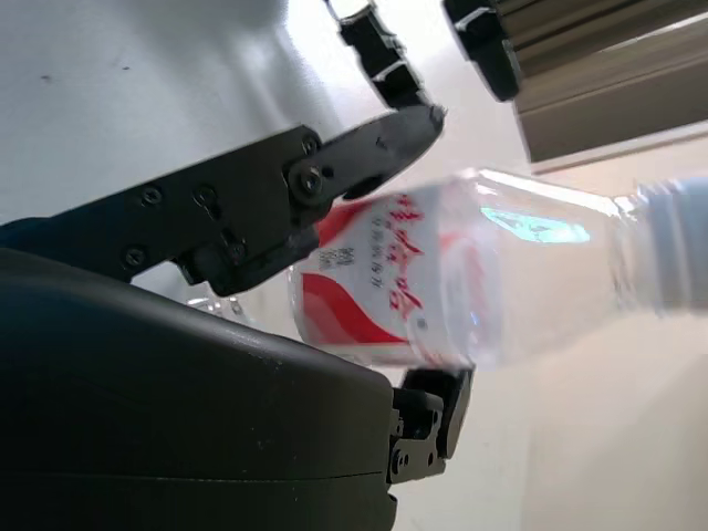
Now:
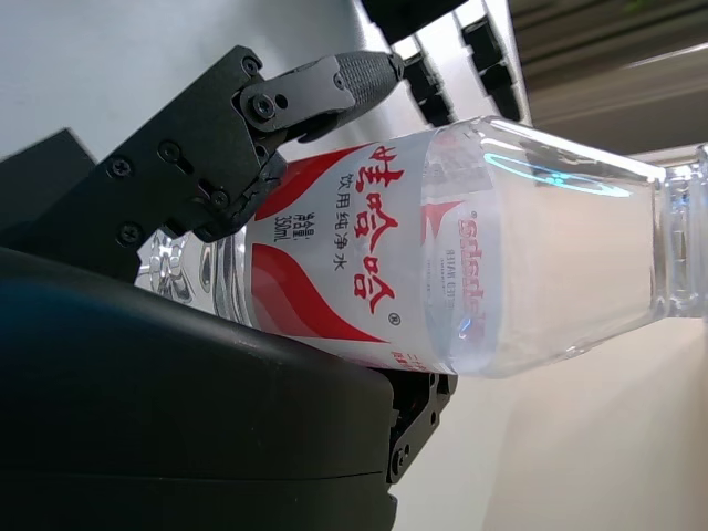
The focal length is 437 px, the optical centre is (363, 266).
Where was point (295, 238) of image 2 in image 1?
moved
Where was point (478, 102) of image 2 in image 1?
[450, 87]
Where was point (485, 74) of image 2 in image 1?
[461, 29]
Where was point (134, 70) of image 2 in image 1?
out of view
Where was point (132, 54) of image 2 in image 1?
out of view
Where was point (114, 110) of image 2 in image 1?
out of view
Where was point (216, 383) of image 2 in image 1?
on the gripper
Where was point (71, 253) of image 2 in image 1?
on the gripper
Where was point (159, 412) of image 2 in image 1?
on the gripper
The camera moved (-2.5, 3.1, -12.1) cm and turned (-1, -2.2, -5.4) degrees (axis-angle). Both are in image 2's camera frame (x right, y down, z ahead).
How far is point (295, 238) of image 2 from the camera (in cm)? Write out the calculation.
Same point in image 1: it moved, so can't triangulate
Estimated depth ≈ 9.4 cm
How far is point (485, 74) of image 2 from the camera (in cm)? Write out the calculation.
Same point in image 1: (461, 29)
Lens distortion: small
With the camera's turn undone = (461, 29) rotated by (1, 2.2, 5.4) degrees = (503, 28)
Shift in y = 28 - 74 = -46 px
Pixels from centre = 28 - 266 = -238 px
Depth = (focal length × move down - pixels from centre × move ahead) / shift = (437 × 3.1 - (-238) × (-12.1)) / (-46) = (1354.7 - 2879.8) / (-46) = -1525.1 / (-46) = 33.2 cm
